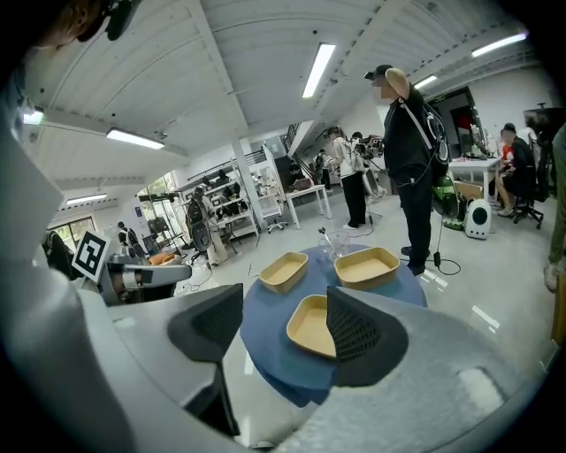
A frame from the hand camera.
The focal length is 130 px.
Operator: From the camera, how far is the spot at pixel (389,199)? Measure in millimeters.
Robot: about 2714 mm
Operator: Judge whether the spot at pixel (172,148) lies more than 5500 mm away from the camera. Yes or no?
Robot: no
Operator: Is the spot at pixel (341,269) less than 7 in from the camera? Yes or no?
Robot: no
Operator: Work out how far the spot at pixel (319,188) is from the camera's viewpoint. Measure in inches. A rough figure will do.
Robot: about 105 in
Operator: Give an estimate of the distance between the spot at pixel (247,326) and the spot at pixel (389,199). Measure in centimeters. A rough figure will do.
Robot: about 368 cm
